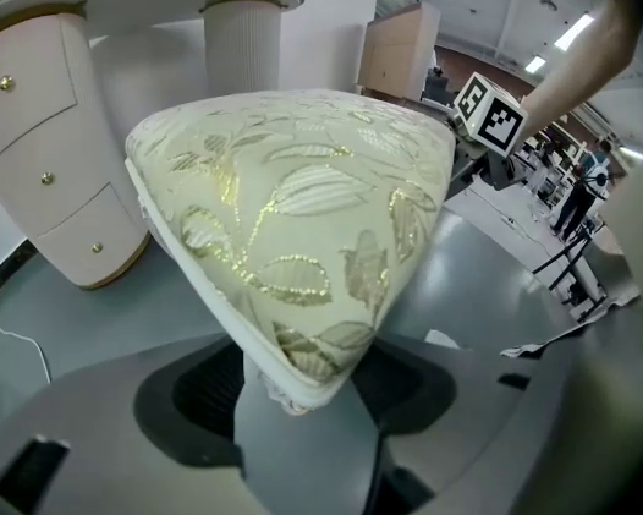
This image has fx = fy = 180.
- Based on this photo, what's the distance between the spot at (454, 188) and the spot at (412, 387)? In millimeters, please.
- Approximately 275 millimeters
- Find which of the spot at (454, 188) and the spot at (204, 390) lies farther from the camera.
- The spot at (454, 188)
- how far away is the spot at (219, 390) from the camera in this shot
In millimeters, please.
- Approximately 62 millimeters
- Is the spot at (412, 387) less than 40 millimeters out from the lens? (Y/N)
- N
- Checking: how far is the spot at (207, 383) from my camera right now? In millimeters, please.
- Approximately 55 millimeters
- Give me the depth of the spot at (383, 368). In millimeters, please.
- Approximately 71 millimeters
- Work out how far the spot at (207, 383) is from the spot at (413, 377). In millimeters, please.
- Approximately 74 millimeters
